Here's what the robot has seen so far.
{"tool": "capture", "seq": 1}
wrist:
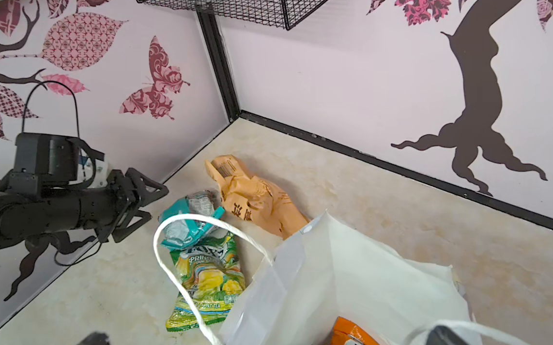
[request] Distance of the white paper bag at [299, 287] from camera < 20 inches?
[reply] Yes.
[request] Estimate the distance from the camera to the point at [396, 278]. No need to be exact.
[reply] 12 inches.
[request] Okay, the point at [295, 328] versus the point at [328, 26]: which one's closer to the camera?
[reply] The point at [295, 328].
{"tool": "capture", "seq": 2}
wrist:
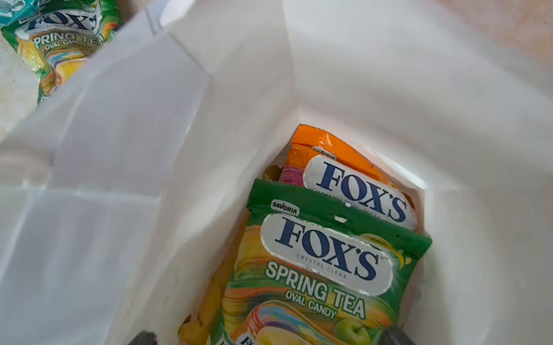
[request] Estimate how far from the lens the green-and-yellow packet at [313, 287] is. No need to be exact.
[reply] 9 inches.
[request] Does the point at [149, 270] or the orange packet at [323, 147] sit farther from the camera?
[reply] The orange packet at [323, 147].
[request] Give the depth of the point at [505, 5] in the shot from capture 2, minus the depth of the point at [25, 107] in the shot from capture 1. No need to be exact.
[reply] -10 inches.
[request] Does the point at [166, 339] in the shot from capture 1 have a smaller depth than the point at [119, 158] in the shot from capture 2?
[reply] No.
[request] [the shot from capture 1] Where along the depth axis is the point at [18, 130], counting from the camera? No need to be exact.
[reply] 22 inches.
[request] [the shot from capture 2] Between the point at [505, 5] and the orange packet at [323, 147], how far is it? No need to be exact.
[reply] 9 inches.
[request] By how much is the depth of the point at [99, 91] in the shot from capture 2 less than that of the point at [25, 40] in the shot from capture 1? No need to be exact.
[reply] 18 inches.
